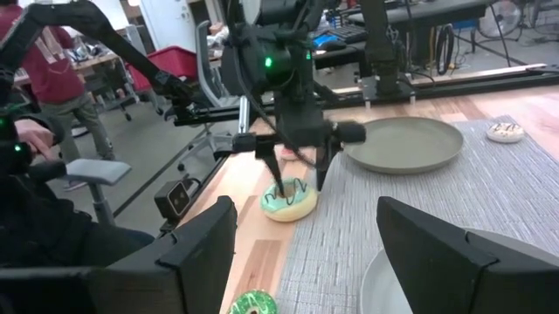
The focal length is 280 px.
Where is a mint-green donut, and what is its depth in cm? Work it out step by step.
Pixel: (290, 201)
Endpoints: (270, 218), (306, 183)
Size in pixels = sqrt((306 - 270)^2 + (218 - 183)^2) = 50 px
Actual size: about 7.4 cm
Distance from the camera = focal length * actual size / size in pixels = 280 * 7.4 / 50 = 41.4 cm
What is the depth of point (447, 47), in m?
1.47
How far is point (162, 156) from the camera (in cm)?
281.6
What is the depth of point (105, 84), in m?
3.46
